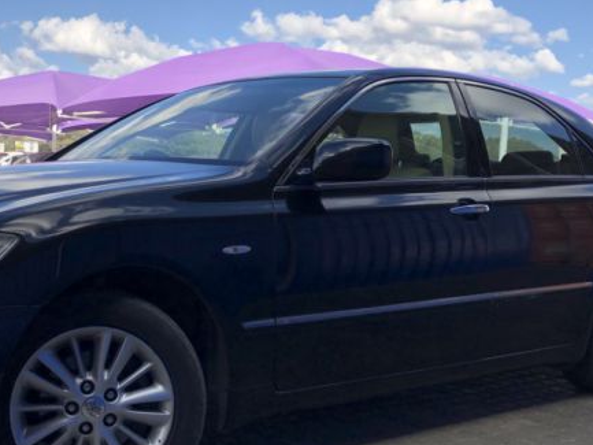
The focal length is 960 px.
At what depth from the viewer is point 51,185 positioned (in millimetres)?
3415

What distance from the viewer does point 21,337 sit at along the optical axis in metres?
3.01

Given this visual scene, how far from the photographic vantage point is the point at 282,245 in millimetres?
3651

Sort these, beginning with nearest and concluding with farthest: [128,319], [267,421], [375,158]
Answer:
[128,319]
[375,158]
[267,421]

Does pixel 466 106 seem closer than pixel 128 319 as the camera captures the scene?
No

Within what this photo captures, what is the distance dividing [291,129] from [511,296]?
140 centimetres

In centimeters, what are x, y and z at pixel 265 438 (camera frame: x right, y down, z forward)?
(-14, 98, 436)

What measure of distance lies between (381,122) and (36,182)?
5.29ft

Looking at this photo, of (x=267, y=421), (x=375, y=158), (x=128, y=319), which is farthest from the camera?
(x=267, y=421)

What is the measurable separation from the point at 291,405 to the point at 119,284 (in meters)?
0.86

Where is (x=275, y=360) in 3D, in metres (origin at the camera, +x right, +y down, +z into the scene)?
(-0.08, 0.52, 3.63)

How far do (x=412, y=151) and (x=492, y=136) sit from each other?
570 mm

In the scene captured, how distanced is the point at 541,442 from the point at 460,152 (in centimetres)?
139

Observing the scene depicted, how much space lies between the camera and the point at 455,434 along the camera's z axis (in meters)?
4.59

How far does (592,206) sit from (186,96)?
2.16m

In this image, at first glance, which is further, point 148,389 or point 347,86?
point 347,86

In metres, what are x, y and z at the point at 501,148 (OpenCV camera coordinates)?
(1.00, -0.36, 4.81)

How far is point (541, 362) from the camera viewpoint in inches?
192

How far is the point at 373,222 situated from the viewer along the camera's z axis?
397cm

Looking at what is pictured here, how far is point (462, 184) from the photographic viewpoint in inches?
176

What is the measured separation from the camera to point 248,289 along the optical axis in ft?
11.6

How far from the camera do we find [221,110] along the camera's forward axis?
14.4 feet
